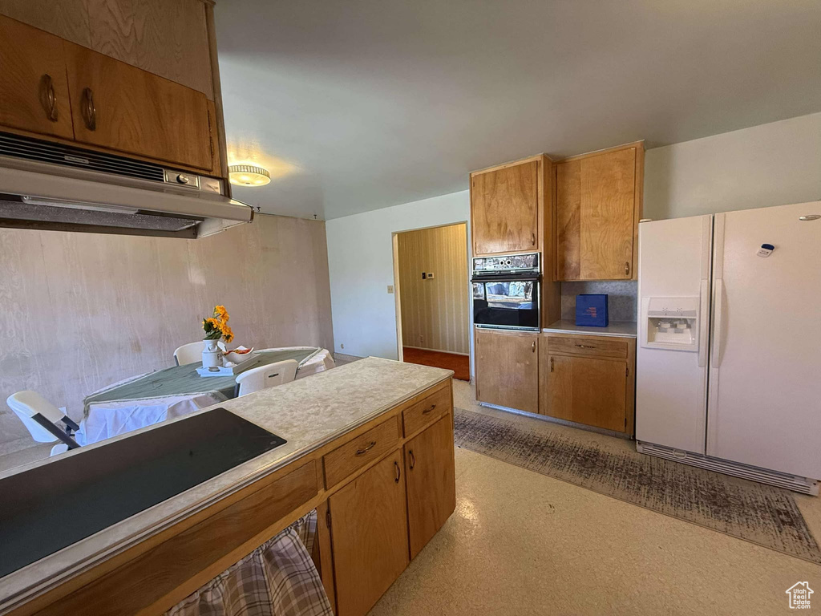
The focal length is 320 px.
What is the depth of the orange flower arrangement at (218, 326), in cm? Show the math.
Edges: (222, 305), (222, 342)
Real size ≈ 27.6 cm
Size in pixels = 342 − 305 = 37 px
Distance from the camera = focal length × real size ÷ size in pixels = 320 × 27.6 ÷ 37 = 238.7 cm
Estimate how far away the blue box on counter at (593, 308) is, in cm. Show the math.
Edges: (591, 293), (591, 327)
Real size ≈ 28.5 cm
Size in pixels = 327 − 293 = 34 px
Distance from the camera = focal length × real size ÷ size in pixels = 320 × 28.5 ÷ 34 = 268.2 cm
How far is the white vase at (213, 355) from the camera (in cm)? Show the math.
Edges: (212, 339), (212, 368)
Real size ≈ 21.4 cm
Size in pixels = 368 − 339 = 29 px
Distance from the camera = focal length × real size ÷ size in pixels = 320 × 21.4 ÷ 29 = 236.1 cm
